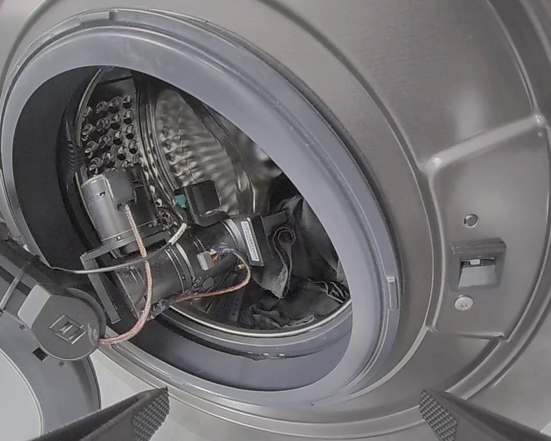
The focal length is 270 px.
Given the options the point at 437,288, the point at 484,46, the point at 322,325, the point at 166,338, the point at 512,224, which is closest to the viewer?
the point at 484,46

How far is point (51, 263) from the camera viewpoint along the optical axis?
0.22 meters

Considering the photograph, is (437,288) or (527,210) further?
(437,288)

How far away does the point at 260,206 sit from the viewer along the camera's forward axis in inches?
17.67

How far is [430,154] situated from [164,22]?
0.10 m

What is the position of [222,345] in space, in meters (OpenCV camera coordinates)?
(-0.065, 0.148, 0.300)

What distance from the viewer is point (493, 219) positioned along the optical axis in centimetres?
7.9

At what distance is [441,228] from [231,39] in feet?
0.32

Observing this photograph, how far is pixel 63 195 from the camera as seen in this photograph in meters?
0.23

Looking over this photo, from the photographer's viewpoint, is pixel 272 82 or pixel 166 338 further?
pixel 166 338

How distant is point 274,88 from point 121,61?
0.06 m

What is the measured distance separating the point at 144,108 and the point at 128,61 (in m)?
0.41

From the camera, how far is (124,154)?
1.396 ft

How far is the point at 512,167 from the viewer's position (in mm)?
68

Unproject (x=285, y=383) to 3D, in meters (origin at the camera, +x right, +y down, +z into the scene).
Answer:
(0.008, 0.141, 0.209)

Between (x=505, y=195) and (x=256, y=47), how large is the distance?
9.4cm

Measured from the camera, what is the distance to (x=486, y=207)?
0.258 feet

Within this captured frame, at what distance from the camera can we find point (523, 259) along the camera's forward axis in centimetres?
8.0

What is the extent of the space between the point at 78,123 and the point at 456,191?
0.933ft

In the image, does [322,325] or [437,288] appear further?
[322,325]

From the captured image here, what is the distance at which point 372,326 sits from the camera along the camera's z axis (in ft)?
0.39

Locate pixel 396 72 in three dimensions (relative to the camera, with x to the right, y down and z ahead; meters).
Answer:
(0.034, -0.044, 0.071)

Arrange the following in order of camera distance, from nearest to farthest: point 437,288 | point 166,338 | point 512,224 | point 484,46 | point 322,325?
point 484,46 < point 512,224 < point 437,288 < point 322,325 < point 166,338
